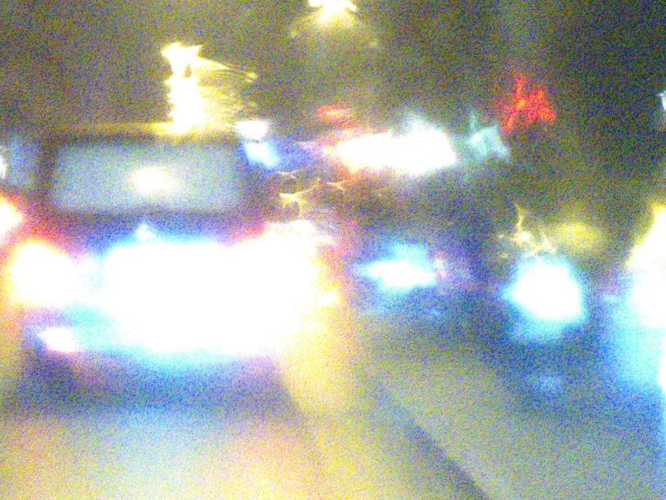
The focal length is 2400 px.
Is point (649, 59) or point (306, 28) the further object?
point (306, 28)

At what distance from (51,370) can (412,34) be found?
188 feet

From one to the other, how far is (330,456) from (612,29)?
110 ft

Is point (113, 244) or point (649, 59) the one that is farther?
point (649, 59)

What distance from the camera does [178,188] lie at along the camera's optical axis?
16874 mm

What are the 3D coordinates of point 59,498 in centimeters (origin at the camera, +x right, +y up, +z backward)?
(-133, -120, -1161)

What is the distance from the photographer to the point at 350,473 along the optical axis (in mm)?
13000

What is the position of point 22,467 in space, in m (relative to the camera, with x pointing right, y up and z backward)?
(-1.71, -1.19, -13.20)

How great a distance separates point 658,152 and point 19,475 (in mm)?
34152

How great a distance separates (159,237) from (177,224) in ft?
0.56

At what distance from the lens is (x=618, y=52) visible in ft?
151

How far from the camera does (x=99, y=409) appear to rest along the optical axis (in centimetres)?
1654

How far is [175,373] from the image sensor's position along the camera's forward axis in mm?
16777

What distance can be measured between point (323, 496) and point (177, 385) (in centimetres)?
511

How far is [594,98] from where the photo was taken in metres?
46.8

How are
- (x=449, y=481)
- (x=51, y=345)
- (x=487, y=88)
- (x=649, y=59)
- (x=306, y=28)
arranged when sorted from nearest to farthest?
1. (x=449, y=481)
2. (x=51, y=345)
3. (x=649, y=59)
4. (x=487, y=88)
5. (x=306, y=28)

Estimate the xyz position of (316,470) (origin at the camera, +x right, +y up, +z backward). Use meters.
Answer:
(-0.09, -1.19, -13.13)

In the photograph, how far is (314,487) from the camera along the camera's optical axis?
40.6 ft

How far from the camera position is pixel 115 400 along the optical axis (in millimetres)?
16787

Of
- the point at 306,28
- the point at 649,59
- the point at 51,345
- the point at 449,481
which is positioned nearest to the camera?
the point at 449,481

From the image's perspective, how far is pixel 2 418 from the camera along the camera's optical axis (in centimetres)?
1597

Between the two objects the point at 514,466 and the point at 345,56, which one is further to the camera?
the point at 345,56

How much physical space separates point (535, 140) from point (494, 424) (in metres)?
51.5
